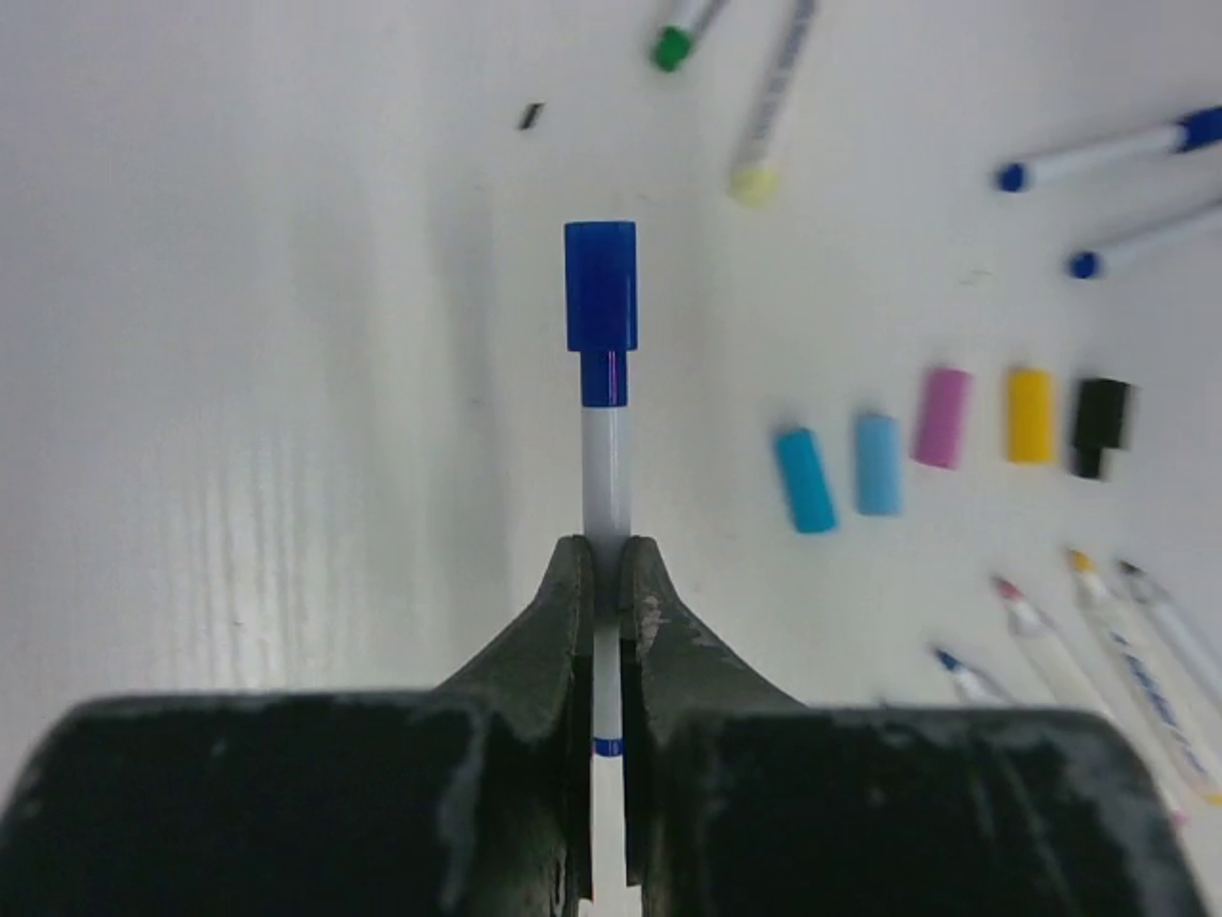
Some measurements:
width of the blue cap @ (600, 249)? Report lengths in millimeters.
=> 11 mm
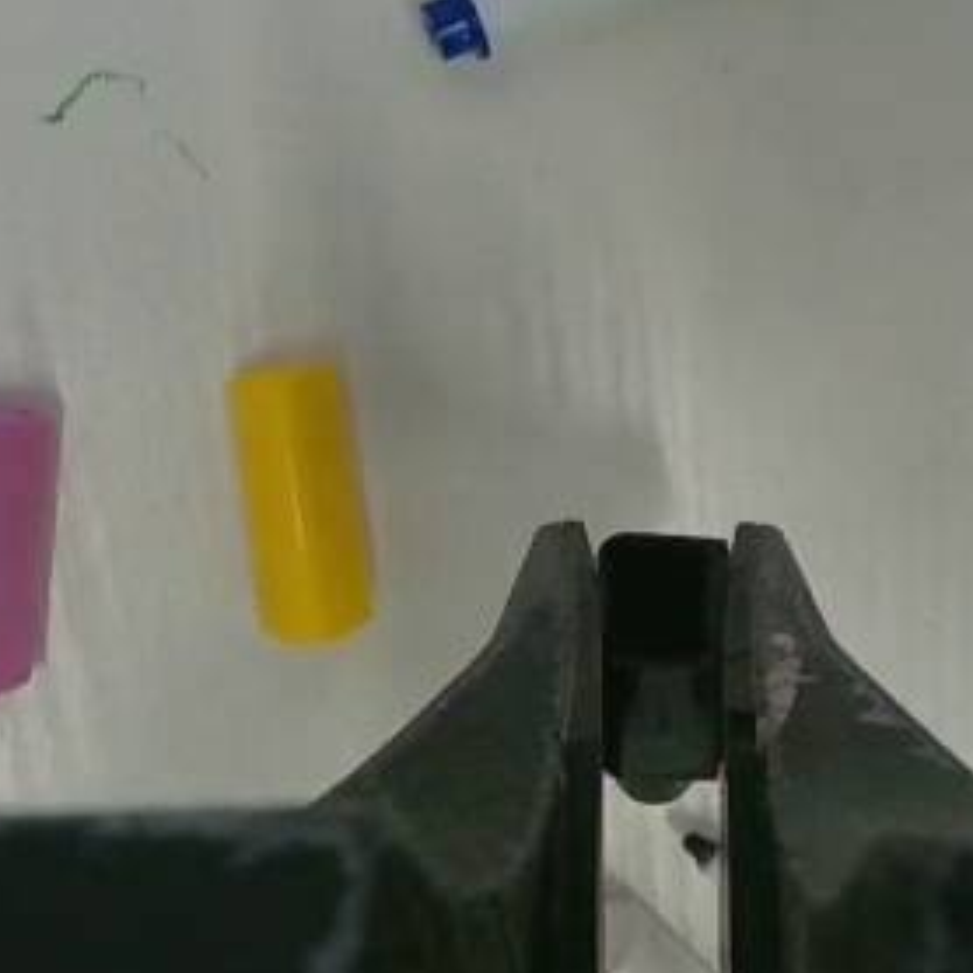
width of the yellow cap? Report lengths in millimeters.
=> 12 mm
